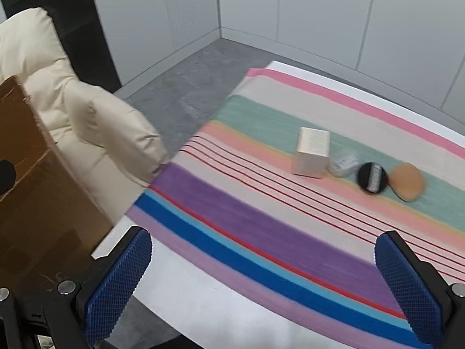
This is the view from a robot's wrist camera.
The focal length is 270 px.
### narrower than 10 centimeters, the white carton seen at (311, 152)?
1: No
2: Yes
2

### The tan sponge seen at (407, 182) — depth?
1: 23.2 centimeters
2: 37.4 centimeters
2

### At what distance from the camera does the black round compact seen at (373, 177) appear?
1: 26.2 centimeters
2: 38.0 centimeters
2

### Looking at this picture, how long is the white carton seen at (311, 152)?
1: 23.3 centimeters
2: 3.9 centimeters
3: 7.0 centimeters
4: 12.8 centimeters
3

